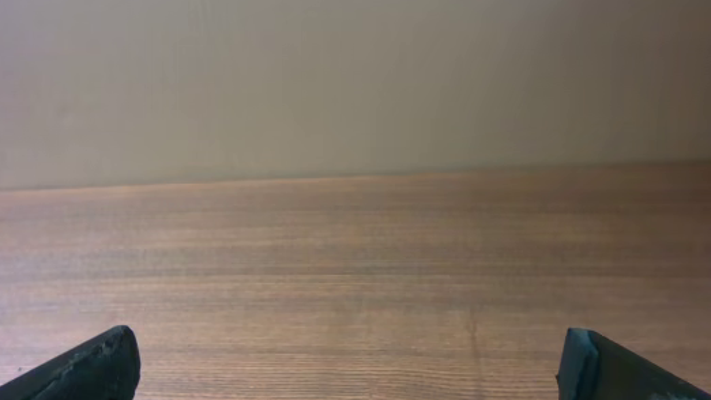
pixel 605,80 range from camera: 56 cm
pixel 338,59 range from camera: 57 cm
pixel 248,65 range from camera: 58 cm
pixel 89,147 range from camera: 64 cm
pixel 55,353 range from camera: 36 cm
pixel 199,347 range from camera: 36 cm
